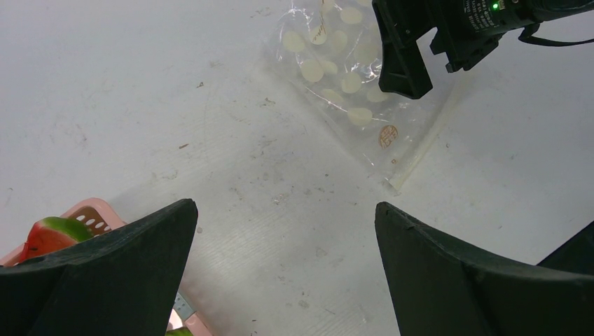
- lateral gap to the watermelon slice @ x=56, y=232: Left: 19 centimetres.
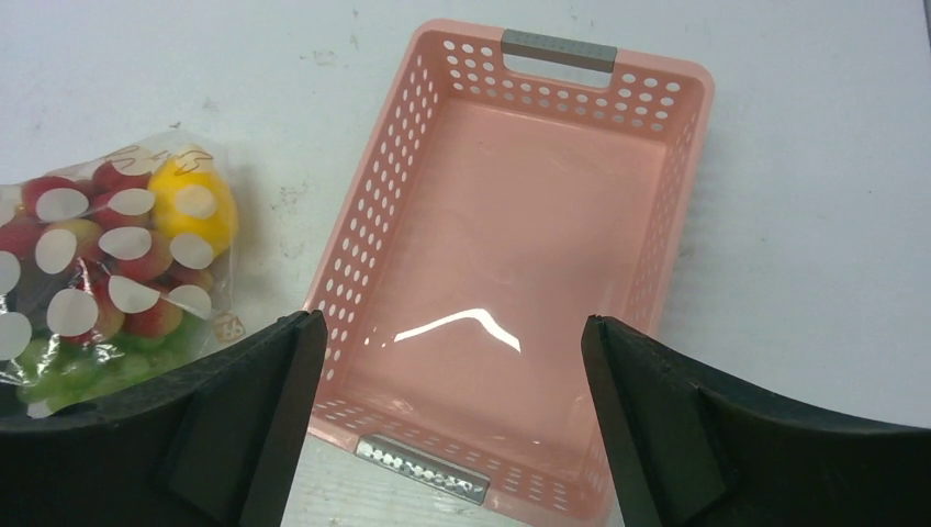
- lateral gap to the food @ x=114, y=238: Left: 23 centimetres.
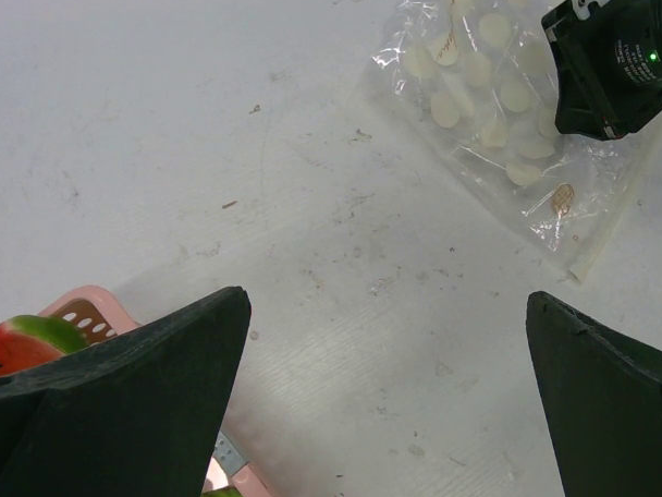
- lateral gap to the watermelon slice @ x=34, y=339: Left: 19 centimetres.
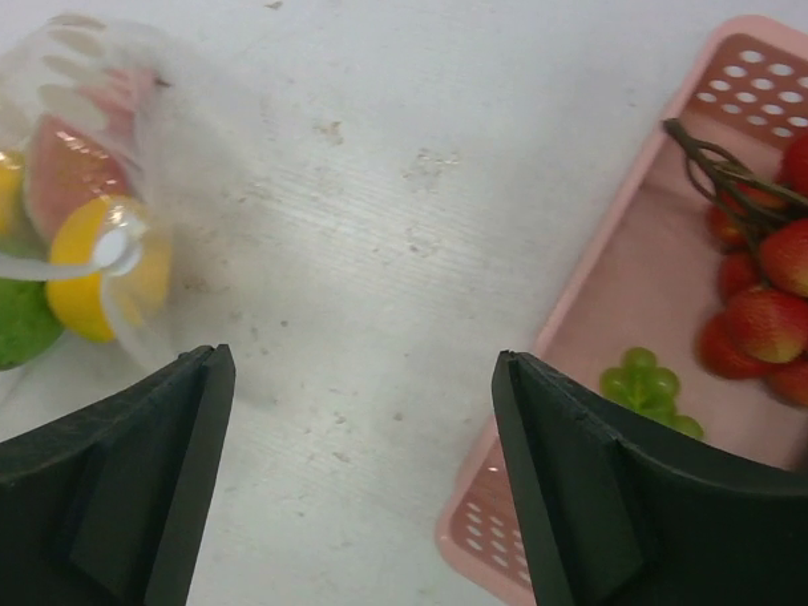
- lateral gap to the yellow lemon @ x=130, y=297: Left: 9 centimetres.
